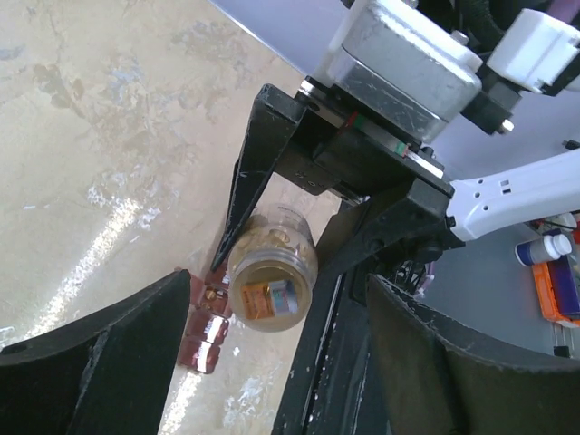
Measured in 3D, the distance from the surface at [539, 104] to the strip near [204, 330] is 64.3 centimeters.
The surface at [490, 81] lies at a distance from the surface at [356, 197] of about 13.8 centimeters.
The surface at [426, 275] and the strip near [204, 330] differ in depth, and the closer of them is the strip near [204, 330].
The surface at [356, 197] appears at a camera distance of 24.0 centimeters.
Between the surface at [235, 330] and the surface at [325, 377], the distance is 13.1 centimeters.
